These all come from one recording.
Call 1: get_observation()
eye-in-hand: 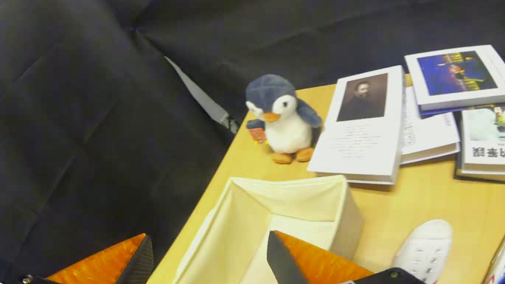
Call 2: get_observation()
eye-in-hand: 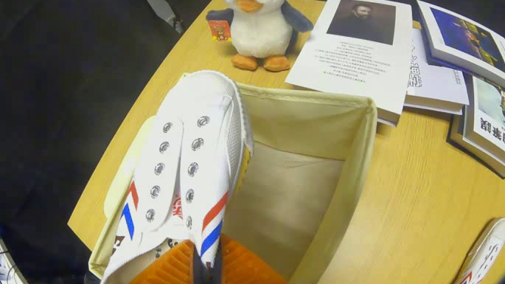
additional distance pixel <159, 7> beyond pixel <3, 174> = 0.34 m
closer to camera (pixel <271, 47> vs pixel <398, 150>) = pixel <398, 150>
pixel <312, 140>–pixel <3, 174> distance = 0.93 m
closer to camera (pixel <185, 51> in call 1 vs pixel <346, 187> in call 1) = pixel <346, 187> in call 1
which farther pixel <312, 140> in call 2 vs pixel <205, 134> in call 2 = pixel <312, 140> in call 2
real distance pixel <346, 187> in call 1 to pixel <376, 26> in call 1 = 0.54 m
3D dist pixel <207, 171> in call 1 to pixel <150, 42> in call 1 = 0.75 m
